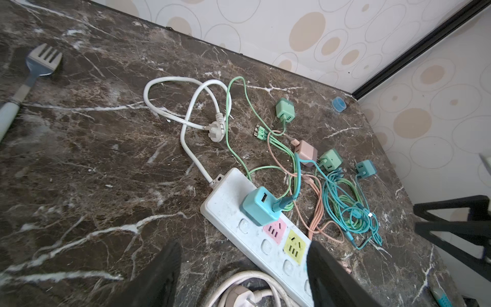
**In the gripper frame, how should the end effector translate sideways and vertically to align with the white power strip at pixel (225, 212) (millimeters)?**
The sideways and vertical offset from the gripper's axis to the white power strip at pixel (225, 212) is 21 mm to the left and 82 mm down.

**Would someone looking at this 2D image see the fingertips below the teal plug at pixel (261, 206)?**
Yes.

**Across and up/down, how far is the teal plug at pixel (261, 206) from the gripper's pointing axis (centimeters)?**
In gripper coordinates, pointing the fingers straight at the teal plug at pixel (261, 206) calls for a shift of 2.4 cm to the right and 5.8 cm down.

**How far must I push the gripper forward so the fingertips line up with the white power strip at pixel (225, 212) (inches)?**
4.4 in or so.

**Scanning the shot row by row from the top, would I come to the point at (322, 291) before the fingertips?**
No.

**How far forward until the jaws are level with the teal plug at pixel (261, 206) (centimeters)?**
9.7 cm in the pointing direction.

